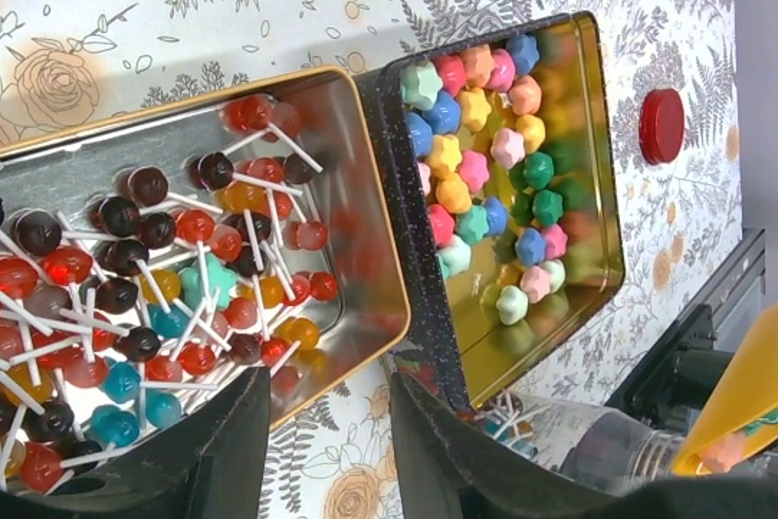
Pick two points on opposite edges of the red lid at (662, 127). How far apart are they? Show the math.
True size: about 5.9 cm
Edge pixels: (662, 89), (662, 161)
Size in pixels = 161 - 89 = 72 px
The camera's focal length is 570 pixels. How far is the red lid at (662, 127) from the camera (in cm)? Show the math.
Distance = focal length * true size / size in pixels = 570 * 5.9 / 72 = 46.7 cm
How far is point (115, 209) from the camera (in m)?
0.198
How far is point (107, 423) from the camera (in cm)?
20.8
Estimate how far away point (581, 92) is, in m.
0.336
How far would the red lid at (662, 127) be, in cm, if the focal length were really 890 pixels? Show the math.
Distance = focal length * true size / size in pixels = 890 * 5.9 / 72 = 72.9 cm
